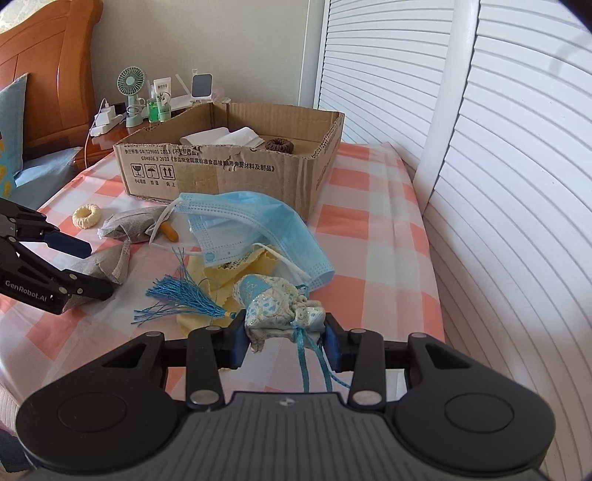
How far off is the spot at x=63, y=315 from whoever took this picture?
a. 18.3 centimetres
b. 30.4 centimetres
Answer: a. 18.3 centimetres
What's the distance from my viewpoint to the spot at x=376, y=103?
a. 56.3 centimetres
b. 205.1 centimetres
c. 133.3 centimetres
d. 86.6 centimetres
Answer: a. 56.3 centimetres
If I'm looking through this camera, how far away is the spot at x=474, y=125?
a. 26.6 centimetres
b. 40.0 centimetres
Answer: a. 26.6 centimetres
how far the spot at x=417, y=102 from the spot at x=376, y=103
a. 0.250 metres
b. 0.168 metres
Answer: b. 0.168 metres
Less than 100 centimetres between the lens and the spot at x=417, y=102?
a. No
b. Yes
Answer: b. Yes
